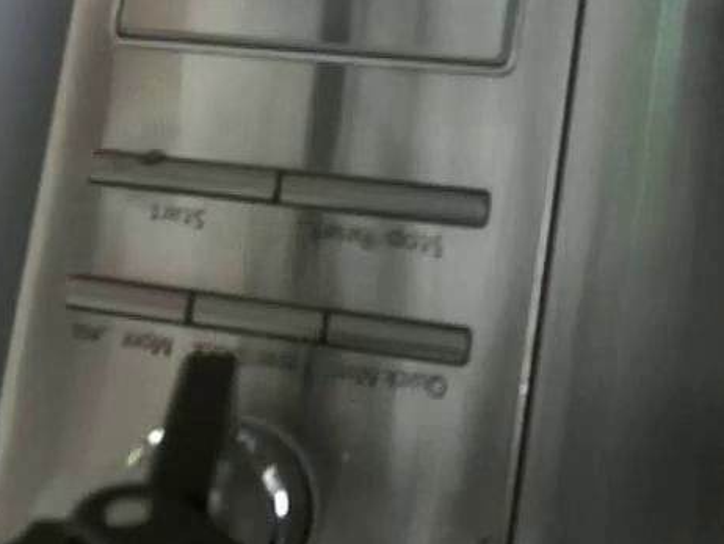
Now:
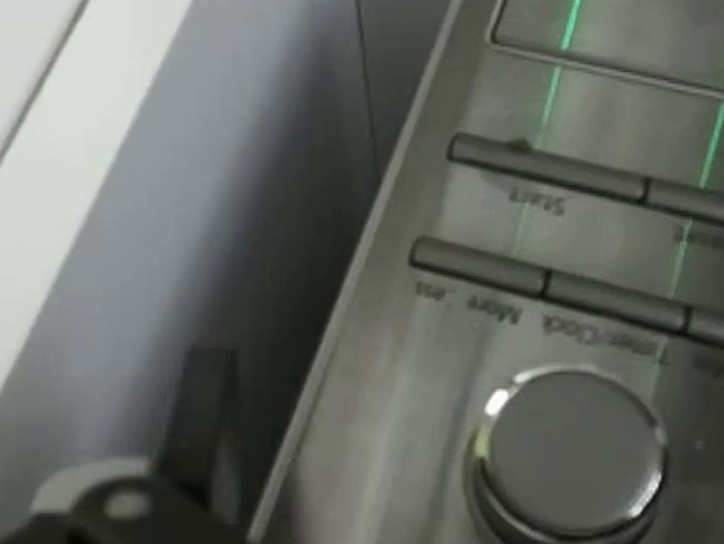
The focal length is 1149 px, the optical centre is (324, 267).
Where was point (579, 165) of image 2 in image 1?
[214, 167]
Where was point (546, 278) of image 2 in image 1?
[190, 301]
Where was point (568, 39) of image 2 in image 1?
[191, 18]
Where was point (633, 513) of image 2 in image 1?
out of view
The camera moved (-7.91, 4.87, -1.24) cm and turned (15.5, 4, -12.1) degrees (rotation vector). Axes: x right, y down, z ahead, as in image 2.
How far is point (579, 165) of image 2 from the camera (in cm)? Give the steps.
In image 1: (214, 167)
Lens distortion: small
With the camera's turn undone = (214, 167) rotated by (-15.5, -4, 12.1) degrees = (122, 449)
Parallax in x = 122 - 579 = -457 px
Pixels from centre = 122 - 324 = -202 px
Depth = (focal length × move right - pixels from centre × move ahead) / parallax = (1149 × (-7.91) - (-202) × (-1.24)) / (-457) = (-9088.59 - 250.48) / (-457) = -9339.07 / (-457) = 20.4 cm
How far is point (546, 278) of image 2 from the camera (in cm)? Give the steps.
In image 1: (190, 301)
Lens distortion: small
With the camera's turn undone = (190, 301) rotated by (-15.5, -4, 12.1) degrees = (62, 582)
Parallax in x = 62 - 546 = -484 px
Pixels from centre = 62 - 324 = -262 px
Depth = (focal length × move right - pixels from centre × move ahead) / parallax = (1149 × (-7.91) - (-262) × (-1.24)) / (-484) = (-9088.59 - 324.88) / (-484) = -9413.47 / (-484) = 19.4 cm
